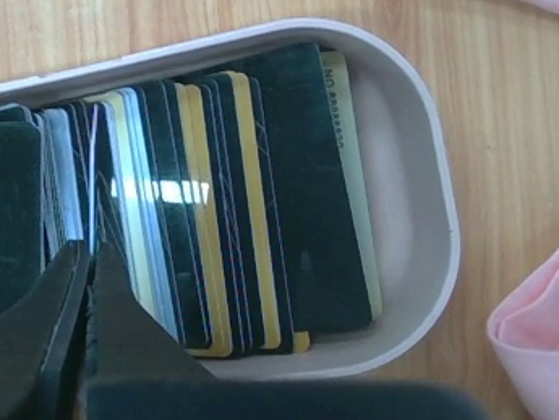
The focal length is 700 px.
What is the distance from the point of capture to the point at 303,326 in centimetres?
22.1

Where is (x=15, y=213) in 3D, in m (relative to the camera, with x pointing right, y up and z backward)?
(-0.082, -0.001, -0.206)

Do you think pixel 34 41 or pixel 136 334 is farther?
pixel 34 41

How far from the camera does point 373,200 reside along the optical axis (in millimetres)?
242

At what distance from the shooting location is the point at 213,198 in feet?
0.713

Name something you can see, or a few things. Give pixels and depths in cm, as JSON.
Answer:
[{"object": "credit cards", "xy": [198, 205], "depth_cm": 21.7}, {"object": "oval pink-rimmed tray", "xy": [441, 221], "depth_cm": 21.0}]

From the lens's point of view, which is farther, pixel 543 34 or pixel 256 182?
pixel 543 34

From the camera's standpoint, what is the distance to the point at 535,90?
24.6 cm

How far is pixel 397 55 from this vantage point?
19.9cm

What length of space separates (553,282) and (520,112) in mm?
55

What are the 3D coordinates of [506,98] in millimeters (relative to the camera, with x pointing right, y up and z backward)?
(71, 37, -246)

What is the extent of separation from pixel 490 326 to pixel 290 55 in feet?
0.327

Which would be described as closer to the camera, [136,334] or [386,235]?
[136,334]

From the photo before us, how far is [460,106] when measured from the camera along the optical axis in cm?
24.6

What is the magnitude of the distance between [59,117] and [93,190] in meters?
0.026

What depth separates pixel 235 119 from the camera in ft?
0.702

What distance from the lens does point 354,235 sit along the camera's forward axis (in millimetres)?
215

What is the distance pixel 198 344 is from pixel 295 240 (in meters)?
0.045
